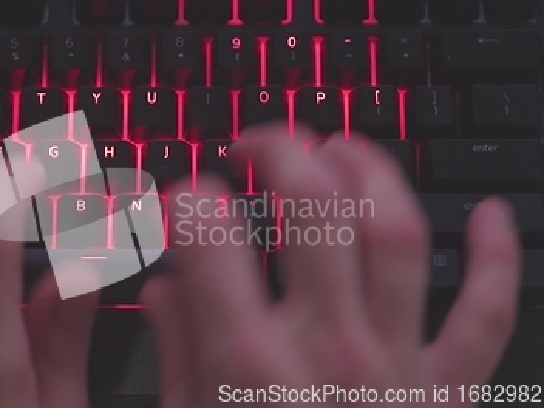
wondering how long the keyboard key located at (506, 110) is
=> 2.3 centimetres
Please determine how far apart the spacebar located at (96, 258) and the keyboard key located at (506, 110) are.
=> 14.9 centimetres
